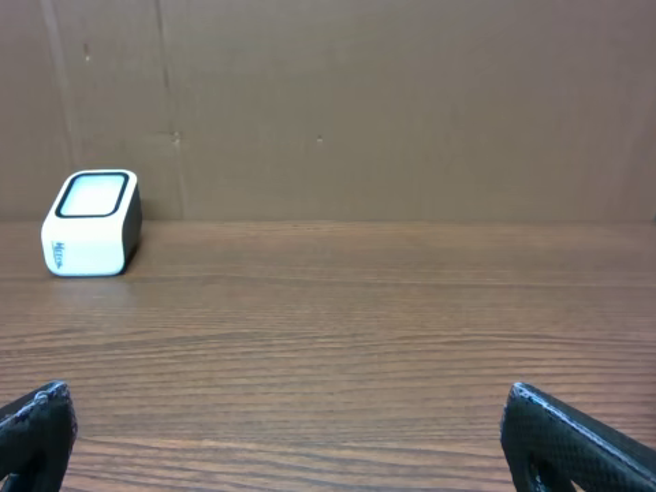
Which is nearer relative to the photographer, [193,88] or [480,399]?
[480,399]

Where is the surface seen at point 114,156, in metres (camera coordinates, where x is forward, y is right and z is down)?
(0.591, -0.298, -0.125)

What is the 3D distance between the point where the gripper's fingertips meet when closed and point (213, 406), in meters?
0.257

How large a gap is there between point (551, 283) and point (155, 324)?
418 millimetres

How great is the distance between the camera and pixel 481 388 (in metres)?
0.356

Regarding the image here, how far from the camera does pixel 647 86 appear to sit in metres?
0.583

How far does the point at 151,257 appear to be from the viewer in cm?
52.9

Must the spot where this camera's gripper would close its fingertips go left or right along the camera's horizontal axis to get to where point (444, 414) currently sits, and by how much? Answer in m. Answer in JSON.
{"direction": "right", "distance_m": 0.093}

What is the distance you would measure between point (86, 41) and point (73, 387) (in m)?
0.427

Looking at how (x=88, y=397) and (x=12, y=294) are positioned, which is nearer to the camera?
(x=88, y=397)

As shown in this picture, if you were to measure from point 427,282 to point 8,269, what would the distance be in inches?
19.13

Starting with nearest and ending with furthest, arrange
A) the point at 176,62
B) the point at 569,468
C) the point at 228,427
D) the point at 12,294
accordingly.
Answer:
the point at 569,468
the point at 228,427
the point at 12,294
the point at 176,62

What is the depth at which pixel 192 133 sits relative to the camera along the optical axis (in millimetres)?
582

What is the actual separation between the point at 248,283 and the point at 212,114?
0.242 metres

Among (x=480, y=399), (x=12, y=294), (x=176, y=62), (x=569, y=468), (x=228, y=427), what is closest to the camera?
(x=569, y=468)

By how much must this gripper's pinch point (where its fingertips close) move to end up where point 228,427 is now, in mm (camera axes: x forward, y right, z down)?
(215, -61, 94)

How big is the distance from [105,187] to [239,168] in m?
0.178

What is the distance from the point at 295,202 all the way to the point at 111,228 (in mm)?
257

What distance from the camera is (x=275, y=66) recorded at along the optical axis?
21.63 inches

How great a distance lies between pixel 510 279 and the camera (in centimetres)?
51.0

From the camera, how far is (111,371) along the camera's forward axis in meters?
0.351

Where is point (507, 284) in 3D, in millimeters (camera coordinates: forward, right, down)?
(500, 193, 42)

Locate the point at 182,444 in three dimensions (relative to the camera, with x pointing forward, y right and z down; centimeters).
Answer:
(29.3, -9.9, 13.5)

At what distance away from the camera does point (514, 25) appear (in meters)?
0.543

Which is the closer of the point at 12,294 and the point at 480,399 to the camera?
the point at 480,399

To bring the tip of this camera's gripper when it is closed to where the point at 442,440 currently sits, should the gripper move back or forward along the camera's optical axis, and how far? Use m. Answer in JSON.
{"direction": "forward", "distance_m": 0.216}

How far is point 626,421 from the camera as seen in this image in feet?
1.095
